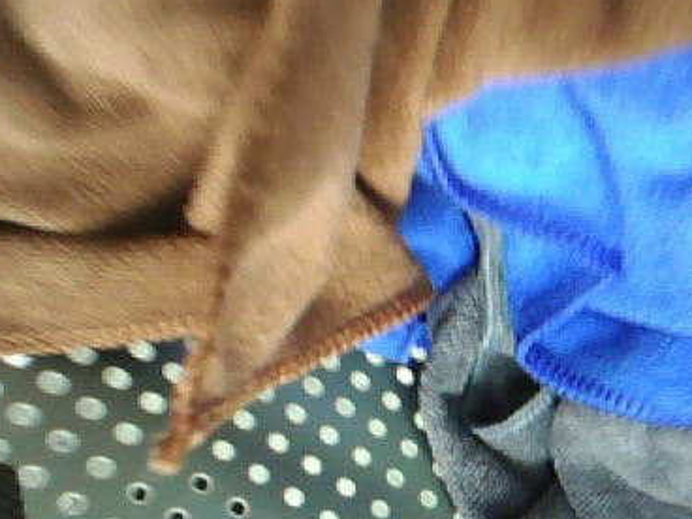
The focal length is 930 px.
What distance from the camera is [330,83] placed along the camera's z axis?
0.130 m

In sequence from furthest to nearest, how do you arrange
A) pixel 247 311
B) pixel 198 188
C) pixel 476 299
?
pixel 476 299
pixel 198 188
pixel 247 311

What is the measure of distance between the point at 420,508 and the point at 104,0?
14.5cm

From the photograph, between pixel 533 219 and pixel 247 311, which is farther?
pixel 533 219

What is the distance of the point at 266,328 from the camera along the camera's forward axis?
0.154m

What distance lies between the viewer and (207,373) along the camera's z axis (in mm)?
147

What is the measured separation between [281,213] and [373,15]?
3.1 cm

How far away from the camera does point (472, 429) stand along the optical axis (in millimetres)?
245

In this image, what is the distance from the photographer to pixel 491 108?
0.595 feet

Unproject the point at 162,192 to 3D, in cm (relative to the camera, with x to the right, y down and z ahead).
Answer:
(-4.1, -1.5, 21.3)

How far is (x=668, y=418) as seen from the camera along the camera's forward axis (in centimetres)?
20.3

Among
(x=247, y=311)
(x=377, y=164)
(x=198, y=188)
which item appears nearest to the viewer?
(x=247, y=311)

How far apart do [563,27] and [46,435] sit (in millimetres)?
144

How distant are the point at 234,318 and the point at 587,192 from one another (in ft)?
0.277

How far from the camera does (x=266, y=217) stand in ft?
0.443

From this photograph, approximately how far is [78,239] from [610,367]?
0.123 meters

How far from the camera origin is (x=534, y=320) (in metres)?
0.218

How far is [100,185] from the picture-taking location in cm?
20.7

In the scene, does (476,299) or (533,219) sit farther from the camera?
(476,299)

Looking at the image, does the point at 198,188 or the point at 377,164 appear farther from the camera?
the point at 198,188

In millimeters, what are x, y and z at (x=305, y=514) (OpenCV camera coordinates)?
(-10, 63, 229)

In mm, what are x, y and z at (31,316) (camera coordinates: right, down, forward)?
(-69, 13, 208)

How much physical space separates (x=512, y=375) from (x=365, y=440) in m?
0.043
